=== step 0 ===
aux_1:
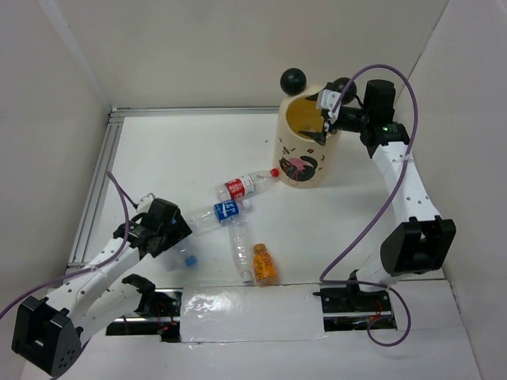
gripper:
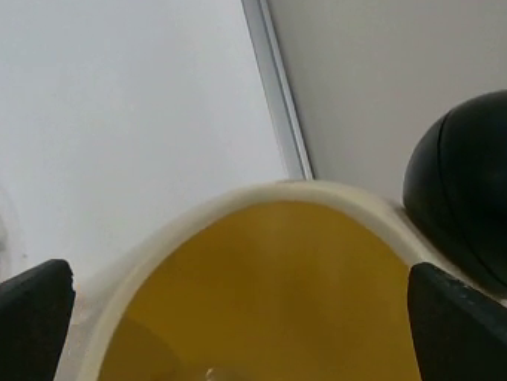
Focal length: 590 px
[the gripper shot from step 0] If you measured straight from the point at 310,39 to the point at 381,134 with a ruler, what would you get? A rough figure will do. 165 mm.
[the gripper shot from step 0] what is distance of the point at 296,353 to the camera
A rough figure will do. 245 mm.
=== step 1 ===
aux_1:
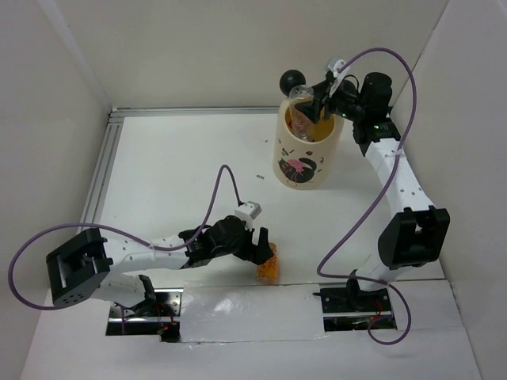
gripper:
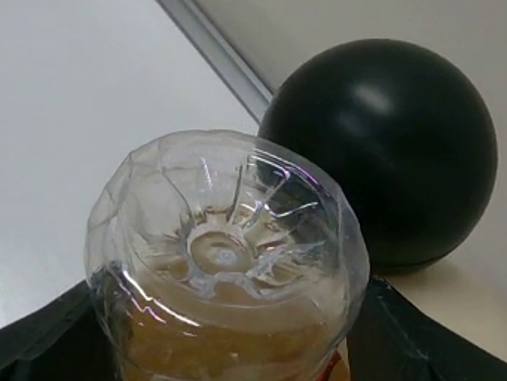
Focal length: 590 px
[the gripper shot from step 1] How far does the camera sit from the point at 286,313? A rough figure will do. 121 mm.
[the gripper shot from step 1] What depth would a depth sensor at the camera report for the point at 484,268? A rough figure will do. 537 mm.
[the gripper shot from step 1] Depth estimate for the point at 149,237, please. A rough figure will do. 128 mm.
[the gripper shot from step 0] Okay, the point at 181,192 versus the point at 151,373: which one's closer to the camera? The point at 151,373.
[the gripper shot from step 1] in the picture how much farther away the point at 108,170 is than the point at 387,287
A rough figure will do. 471 mm.
